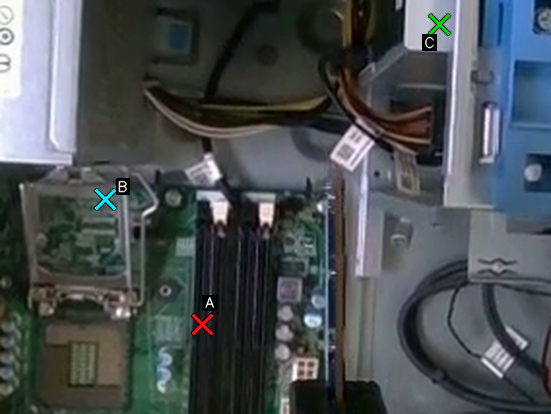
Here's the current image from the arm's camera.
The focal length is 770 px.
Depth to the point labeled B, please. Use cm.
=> 33.9 cm, roughly.
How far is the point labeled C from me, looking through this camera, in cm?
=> The point labeled C sits about 21.6 cm away.
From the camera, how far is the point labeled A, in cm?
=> 35.9 cm or so.
